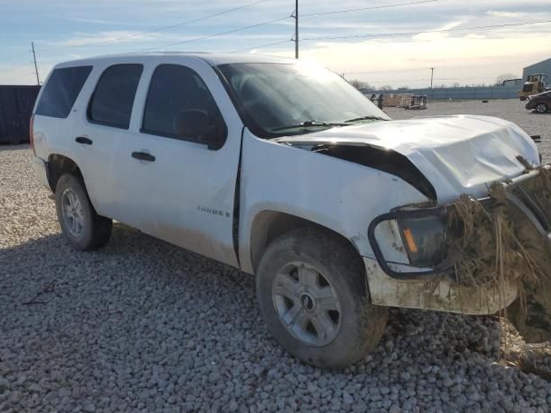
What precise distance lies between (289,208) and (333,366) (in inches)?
39.9

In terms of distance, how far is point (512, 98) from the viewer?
65.8 m

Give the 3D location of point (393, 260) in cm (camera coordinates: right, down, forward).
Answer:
(62, 28, 258)

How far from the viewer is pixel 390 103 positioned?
47.9 m

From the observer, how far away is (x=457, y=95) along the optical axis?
76521mm

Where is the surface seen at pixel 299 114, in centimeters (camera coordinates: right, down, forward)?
(18, -69, 369)

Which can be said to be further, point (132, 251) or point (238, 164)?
point (132, 251)

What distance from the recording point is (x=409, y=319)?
367 centimetres

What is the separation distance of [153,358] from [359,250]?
164cm

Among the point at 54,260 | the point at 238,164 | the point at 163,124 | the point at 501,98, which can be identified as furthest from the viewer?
the point at 501,98

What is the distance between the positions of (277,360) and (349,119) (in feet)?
6.36

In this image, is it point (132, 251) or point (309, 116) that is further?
point (132, 251)

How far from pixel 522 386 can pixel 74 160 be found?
4.41 metres

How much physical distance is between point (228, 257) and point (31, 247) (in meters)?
3.30

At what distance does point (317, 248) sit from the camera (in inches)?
115

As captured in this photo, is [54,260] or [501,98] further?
[501,98]

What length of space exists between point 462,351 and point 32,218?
244 inches

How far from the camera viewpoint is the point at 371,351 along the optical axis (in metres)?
3.25

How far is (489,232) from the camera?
2521 mm

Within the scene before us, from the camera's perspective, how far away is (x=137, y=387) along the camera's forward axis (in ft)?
9.92

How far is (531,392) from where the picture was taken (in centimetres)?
283

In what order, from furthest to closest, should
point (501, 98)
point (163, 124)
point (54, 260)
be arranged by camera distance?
point (501, 98)
point (54, 260)
point (163, 124)

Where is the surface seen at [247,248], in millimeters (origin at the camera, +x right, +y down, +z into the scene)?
(-195, 290, 3421)
